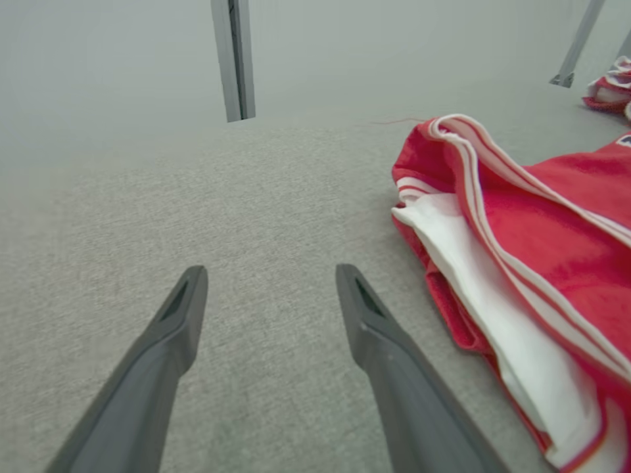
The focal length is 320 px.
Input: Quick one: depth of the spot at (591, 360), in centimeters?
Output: about 13.0 cm
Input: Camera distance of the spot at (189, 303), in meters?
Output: about 0.081 m
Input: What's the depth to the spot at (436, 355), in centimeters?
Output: about 14.4 cm
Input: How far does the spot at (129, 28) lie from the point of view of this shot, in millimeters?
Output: about 481 mm
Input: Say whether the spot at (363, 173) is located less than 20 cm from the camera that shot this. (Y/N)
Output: N
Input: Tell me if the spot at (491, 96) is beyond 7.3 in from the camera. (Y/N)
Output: Y
